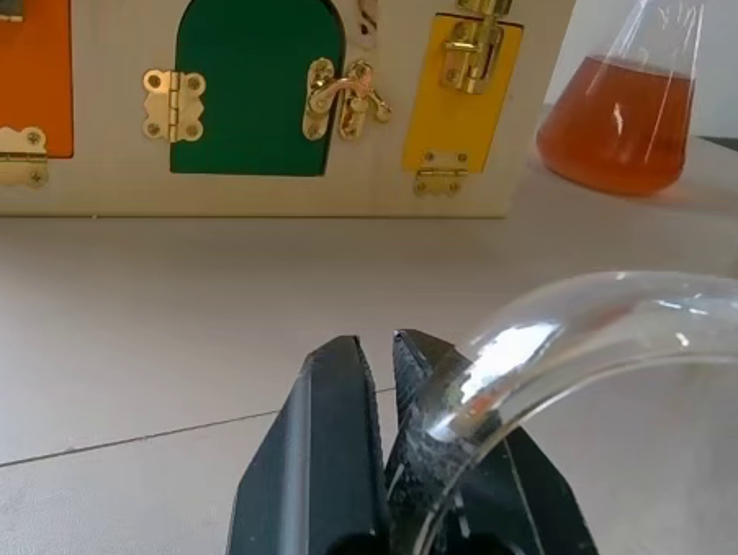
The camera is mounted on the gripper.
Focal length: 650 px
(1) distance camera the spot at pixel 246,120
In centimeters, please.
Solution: 25.6cm
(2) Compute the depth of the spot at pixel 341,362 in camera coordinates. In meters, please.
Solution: 0.084m
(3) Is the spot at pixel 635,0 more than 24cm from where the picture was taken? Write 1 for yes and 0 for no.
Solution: 1
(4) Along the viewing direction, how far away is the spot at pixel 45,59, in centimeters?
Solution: 21.4cm
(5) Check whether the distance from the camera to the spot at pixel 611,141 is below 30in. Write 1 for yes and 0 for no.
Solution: 1
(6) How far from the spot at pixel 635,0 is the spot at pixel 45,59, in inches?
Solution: 13.1in
